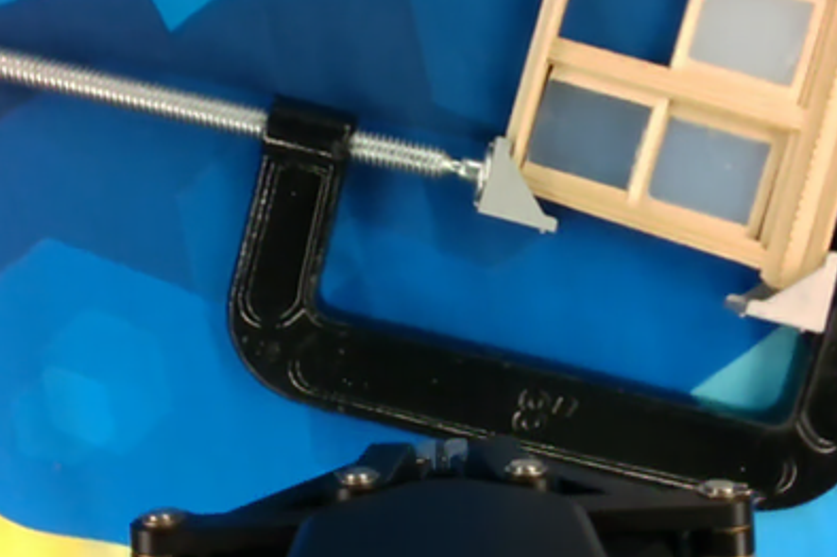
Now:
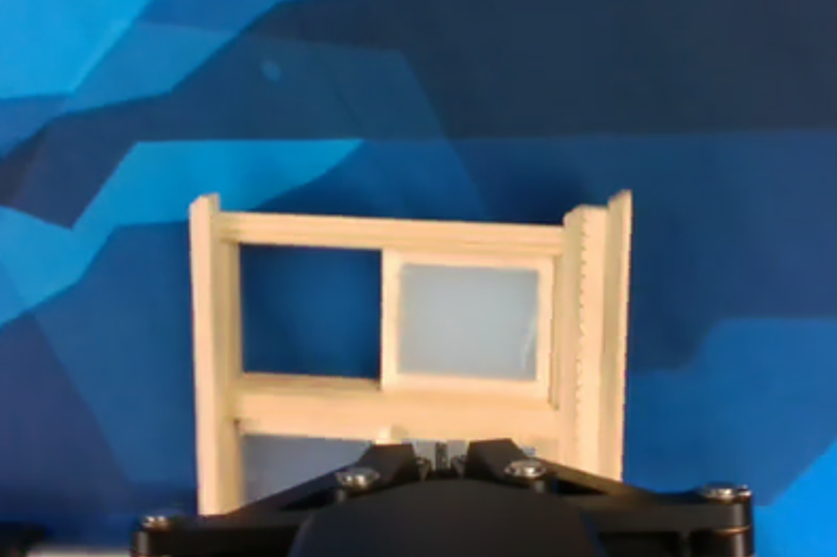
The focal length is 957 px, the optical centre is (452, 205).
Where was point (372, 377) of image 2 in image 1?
[662, 60]
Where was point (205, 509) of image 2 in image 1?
[508, 130]
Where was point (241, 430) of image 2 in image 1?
[550, 75]
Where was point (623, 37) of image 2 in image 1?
out of view
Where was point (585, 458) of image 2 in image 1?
[827, 138]
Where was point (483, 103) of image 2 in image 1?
out of view
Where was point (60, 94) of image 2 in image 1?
out of view
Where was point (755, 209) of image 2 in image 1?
out of view
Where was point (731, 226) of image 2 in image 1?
out of view
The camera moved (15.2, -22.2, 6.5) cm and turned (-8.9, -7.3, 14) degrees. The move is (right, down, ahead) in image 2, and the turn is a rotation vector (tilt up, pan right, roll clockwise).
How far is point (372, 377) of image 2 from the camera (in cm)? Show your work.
In image 1: (662, 60)
Lens distortion: small
Corrected for the turn = (662, 60) rotated by (8.9, 7.3, -14) degrees = (741, -171)
Disparity in y = -171 - 377 = -548 px
Pixels from centre = -171 - 205 = -376 px
Depth = (focal length * move down - pixels from centre * move ahead) / disparity = (957 * (-22.2) - (-376) * 6.5) / (-548) = (-21245.4 - (-2444)) / (-548) = -18801.4 / (-548) = 34.3 cm
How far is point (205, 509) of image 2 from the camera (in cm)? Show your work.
In image 1: (508, 130)
Lens distortion: small
Corrected for the turn = (508, 130) rotated by (8.9, 7.3, -14) degrees = (595, -51)
Disparity in y = -51 - 509 = -560 px
Pixels from centre = -51 - 205 = -256 px
Depth = (focal length * move down - pixels from centre * move ahead) / disparity = (957 * (-22.2) - (-256) * 6.5) / (-560) = (-21245.4 - (-1664)) / (-560) = -19581.4 / (-560) = 35.0 cm
